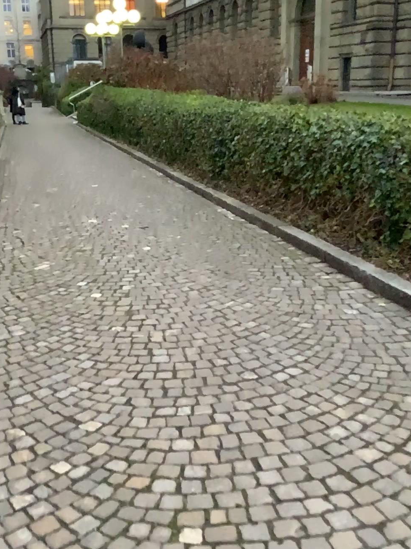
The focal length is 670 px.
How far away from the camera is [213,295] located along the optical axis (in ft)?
15.4

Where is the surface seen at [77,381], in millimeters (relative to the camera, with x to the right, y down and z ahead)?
(-664, 554, 3460)

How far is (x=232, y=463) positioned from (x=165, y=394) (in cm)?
72

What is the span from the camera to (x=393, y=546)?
2175 millimetres

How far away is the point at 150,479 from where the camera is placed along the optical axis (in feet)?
8.46

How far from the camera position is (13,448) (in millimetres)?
2838

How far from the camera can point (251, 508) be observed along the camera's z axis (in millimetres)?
2387

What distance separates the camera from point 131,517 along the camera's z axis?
2347 millimetres

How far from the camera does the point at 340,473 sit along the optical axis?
259 centimetres

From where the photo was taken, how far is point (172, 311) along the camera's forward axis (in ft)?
14.5

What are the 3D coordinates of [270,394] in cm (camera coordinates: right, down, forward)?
(32, 59, 328)

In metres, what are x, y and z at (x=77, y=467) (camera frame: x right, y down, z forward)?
(-0.51, 0.77, 2.68)

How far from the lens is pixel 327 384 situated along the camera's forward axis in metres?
3.37
